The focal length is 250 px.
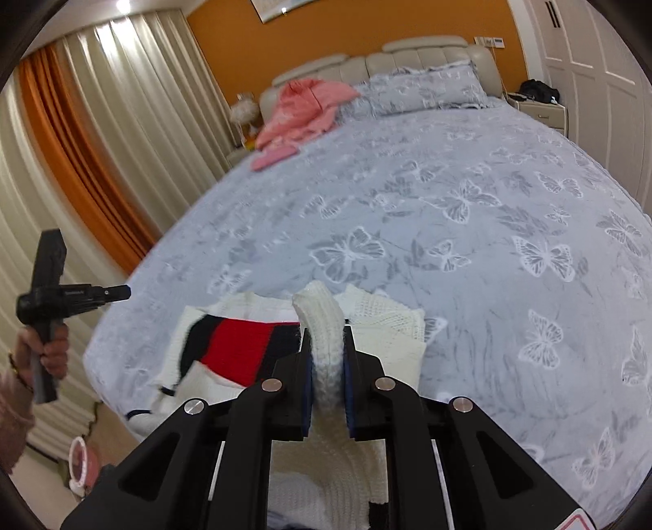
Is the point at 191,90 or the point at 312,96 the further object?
the point at 191,90

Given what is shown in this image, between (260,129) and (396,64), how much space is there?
1.330 meters

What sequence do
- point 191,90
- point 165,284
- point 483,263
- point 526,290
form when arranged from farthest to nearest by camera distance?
1. point 191,90
2. point 165,284
3. point 483,263
4. point 526,290

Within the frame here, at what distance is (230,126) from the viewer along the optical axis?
2041 millimetres

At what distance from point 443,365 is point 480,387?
52 mm

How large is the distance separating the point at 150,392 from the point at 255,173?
1006mm

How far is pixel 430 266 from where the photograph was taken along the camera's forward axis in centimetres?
35.7

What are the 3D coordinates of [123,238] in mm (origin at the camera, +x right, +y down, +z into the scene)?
(-1260, -224, 1172)

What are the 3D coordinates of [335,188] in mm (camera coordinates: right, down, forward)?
(21, -233, 660)

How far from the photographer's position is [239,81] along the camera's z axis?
5.720 feet

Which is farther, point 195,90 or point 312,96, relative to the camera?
point 195,90

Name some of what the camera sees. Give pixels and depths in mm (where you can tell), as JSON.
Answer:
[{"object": "pillows", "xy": [424, 88], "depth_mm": 1017}, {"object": "bedside table", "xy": [542, 110]}, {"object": "sweater", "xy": [322, 314], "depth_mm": 124}]

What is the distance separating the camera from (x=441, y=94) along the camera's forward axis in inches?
38.70

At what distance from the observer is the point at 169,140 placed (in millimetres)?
1449

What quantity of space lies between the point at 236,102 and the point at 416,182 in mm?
2265

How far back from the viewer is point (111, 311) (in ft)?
2.214

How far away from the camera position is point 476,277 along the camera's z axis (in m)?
0.309

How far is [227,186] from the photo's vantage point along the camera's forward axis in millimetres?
1127
